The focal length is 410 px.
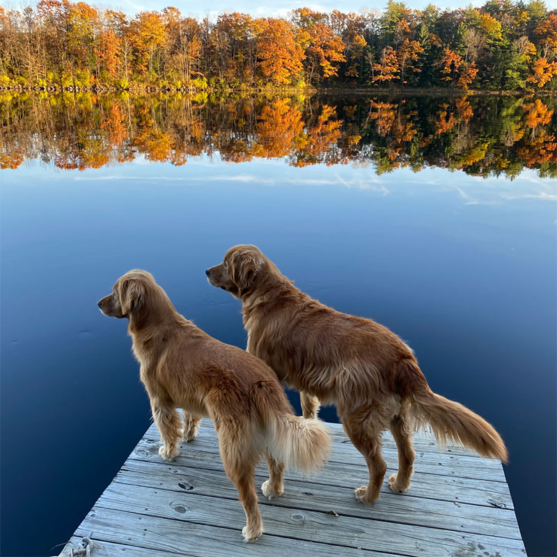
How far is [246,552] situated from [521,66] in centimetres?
7003

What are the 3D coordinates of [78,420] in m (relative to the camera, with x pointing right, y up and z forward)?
(-2.46, -1.75, 4.98)

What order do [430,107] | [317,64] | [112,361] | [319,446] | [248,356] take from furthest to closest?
[317,64] > [430,107] > [112,361] > [248,356] > [319,446]

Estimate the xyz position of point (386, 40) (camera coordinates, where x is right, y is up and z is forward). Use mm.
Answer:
(16325, 35851, 61125)

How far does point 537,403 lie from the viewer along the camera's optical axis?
5.37m

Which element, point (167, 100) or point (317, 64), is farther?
point (317, 64)

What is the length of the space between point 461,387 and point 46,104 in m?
36.6

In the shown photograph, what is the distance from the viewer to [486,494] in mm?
3086

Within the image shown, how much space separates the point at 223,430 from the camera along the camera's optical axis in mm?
2596

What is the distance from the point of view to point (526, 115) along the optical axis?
32.3m

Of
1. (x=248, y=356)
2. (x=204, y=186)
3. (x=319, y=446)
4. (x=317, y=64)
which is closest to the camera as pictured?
(x=319, y=446)

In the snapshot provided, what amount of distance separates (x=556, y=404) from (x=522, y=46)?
224ft

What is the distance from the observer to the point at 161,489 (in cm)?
314

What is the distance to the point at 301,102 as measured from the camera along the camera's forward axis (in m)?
46.4

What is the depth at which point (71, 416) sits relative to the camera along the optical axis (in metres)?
5.03

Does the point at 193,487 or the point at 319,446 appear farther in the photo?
the point at 193,487

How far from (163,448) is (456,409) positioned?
2.36 m

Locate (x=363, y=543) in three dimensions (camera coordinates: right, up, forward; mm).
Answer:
(567, -1777, 2719)

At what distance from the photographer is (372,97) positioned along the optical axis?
5481 centimetres

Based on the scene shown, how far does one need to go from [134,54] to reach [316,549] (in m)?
60.5

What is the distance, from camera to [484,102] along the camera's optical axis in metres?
46.5

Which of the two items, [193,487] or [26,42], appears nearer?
[193,487]

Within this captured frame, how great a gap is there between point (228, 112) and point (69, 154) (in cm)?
1977
